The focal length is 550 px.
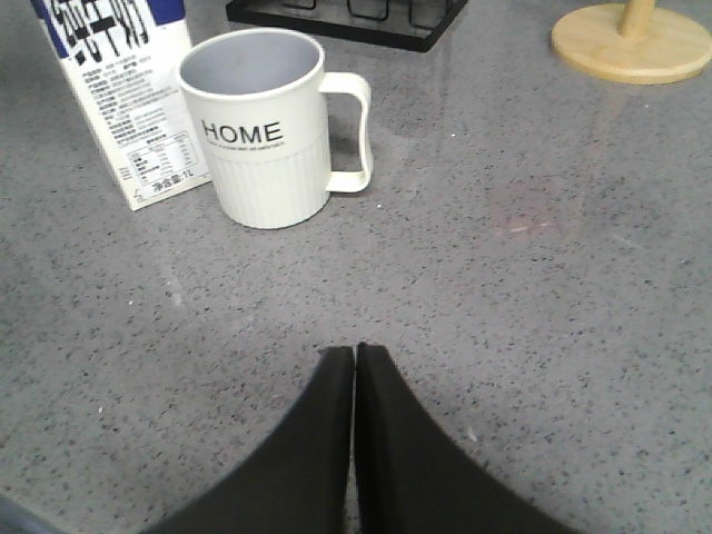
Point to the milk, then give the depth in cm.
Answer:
[122,99], 33.1 cm

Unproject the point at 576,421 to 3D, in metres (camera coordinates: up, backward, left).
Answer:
(-0.077, -0.254, -0.103)

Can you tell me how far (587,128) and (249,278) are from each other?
27.5 centimetres

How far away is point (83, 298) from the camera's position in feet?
1.05

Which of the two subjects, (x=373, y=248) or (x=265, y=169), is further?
(x=373, y=248)

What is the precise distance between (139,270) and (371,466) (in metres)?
0.29

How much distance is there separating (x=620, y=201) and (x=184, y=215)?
11.18 inches

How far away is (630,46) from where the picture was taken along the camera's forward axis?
18.79 inches

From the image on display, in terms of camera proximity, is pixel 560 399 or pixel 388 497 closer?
pixel 388 497

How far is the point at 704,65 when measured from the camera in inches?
17.96

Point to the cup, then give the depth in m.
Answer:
(261,126), 0.296 m

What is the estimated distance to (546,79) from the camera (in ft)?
1.53

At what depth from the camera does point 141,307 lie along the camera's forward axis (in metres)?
0.31

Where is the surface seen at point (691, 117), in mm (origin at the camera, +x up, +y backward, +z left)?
(102, -413, -254)

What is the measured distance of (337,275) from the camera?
32.3cm

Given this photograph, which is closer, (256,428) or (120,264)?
(256,428)

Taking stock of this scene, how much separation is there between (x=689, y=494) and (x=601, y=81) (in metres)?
0.34

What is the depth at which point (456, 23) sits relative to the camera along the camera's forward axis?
545 mm

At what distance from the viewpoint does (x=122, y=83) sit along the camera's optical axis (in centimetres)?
32.7
